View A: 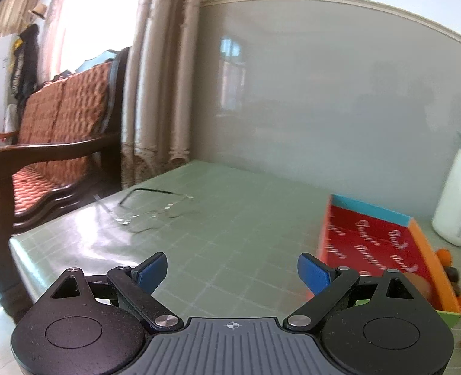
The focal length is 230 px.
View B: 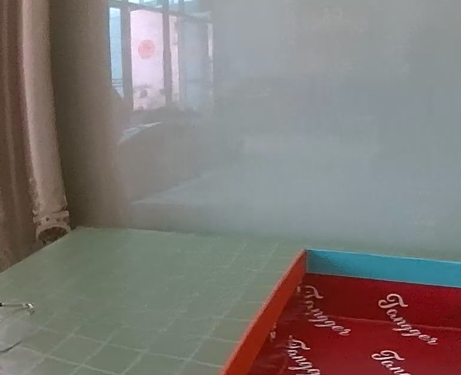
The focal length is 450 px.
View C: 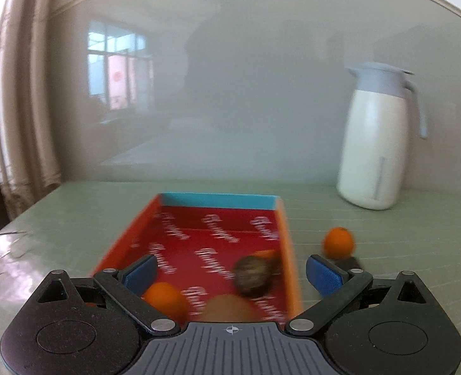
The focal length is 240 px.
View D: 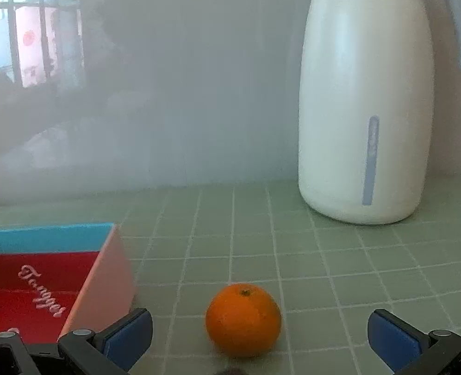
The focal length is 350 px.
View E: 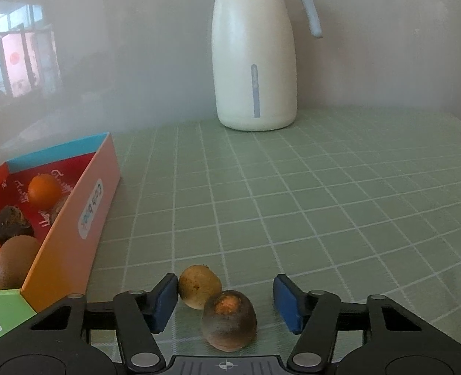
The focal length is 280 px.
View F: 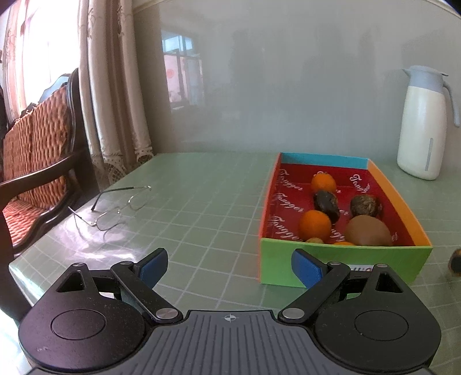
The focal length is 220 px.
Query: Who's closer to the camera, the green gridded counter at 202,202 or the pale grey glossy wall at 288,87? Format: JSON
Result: {"value": "green gridded counter"}
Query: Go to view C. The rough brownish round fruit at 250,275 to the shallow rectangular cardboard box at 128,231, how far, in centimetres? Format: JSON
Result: {"value_cm": 13.7}
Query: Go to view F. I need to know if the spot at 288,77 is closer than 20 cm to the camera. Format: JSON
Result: {"value": false}
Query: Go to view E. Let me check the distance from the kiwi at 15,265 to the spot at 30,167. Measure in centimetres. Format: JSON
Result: {"value_cm": 20.9}
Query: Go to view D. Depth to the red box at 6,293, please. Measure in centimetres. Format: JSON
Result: {"value_cm": 23.8}
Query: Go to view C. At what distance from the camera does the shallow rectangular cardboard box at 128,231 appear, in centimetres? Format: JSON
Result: {"value_cm": 23.6}
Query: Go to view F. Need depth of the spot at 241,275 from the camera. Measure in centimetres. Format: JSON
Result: {"value_cm": 20.9}
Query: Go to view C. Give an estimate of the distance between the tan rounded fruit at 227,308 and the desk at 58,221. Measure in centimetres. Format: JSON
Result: {"value_cm": 37.1}
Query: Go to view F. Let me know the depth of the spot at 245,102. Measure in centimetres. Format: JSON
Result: {"value_cm": 54.1}
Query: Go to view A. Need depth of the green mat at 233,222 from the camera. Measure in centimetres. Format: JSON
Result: {"value_cm": 35.2}
